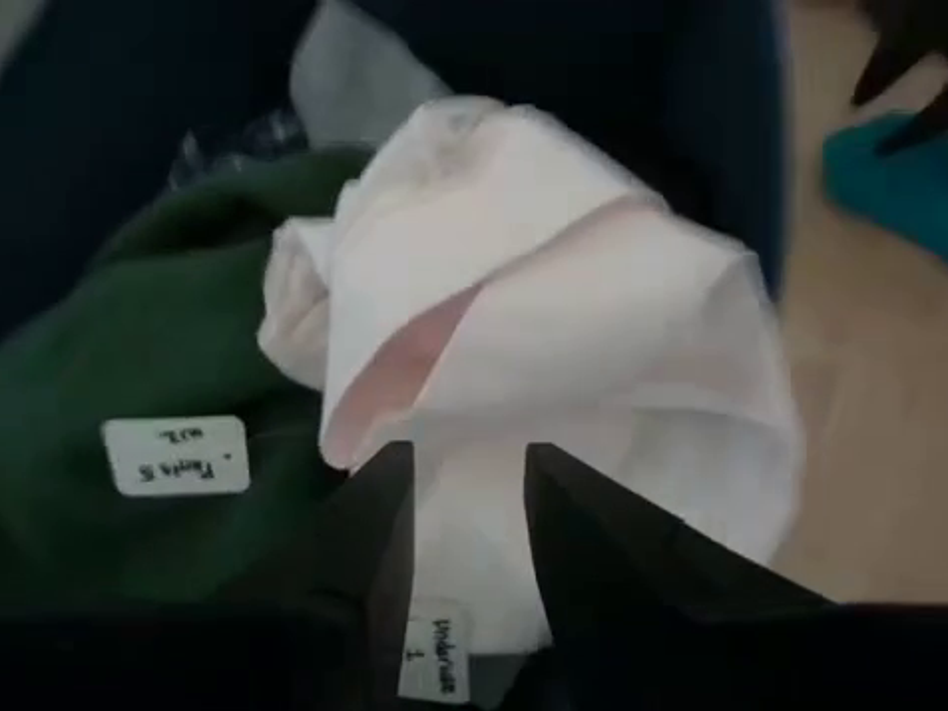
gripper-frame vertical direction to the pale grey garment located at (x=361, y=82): up
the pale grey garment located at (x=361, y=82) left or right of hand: left
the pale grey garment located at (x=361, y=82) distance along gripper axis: 0.273 m
